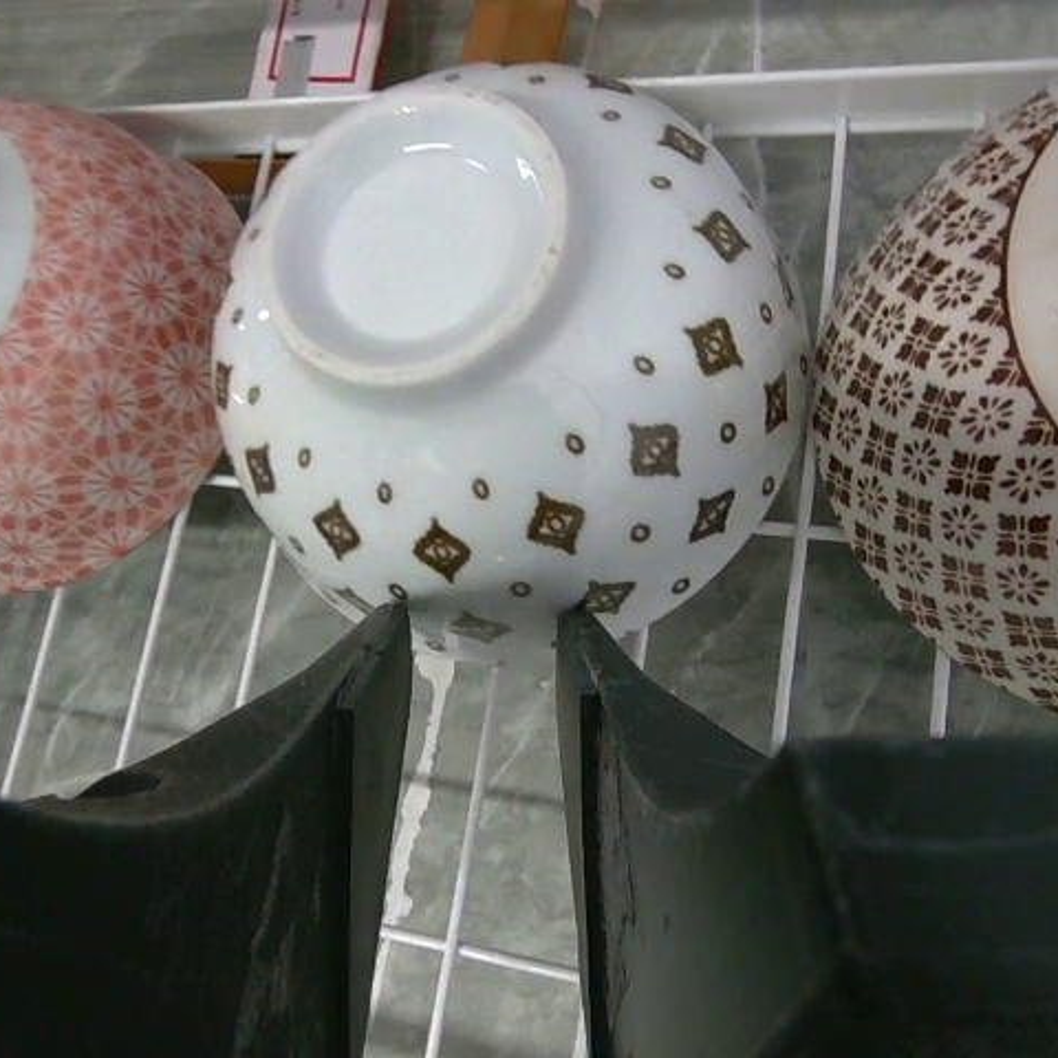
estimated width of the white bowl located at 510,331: 3.8in.
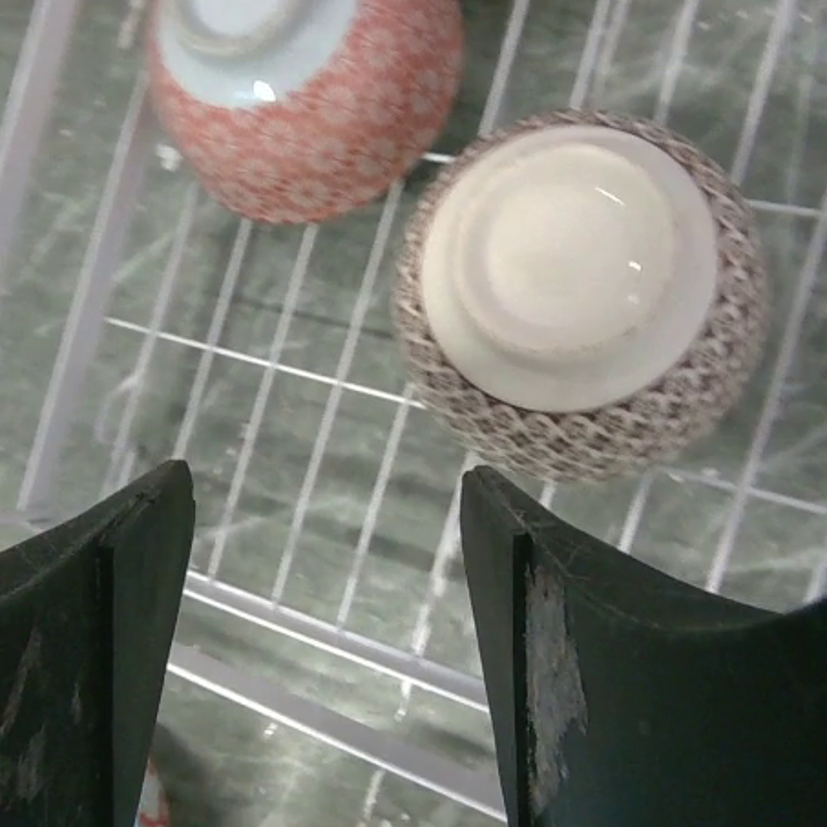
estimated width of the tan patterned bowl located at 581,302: 3.8in.
